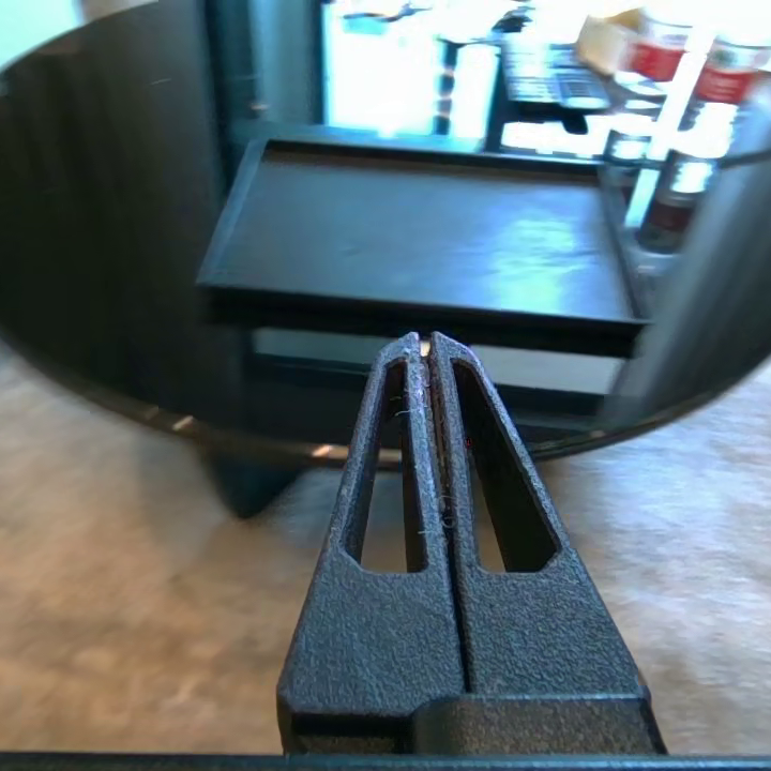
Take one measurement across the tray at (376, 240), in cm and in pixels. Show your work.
Real size: about 36.1 cm
Edges: (216, 228), (625, 261)
Apparent size = sqrt((625 - 216)^2 + (261 - 228)^2) = 410 px
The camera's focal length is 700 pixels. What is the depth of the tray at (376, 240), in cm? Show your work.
Depth = focal length * real size / apparent size = 700 * 36.1 / 410 = 61.6 cm
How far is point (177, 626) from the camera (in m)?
0.84
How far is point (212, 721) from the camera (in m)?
0.77
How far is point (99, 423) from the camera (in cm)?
103.1
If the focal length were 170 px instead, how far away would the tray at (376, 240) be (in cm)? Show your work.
Depth = focal length * real size / apparent size = 170 * 36.1 / 410 = 15.0 cm
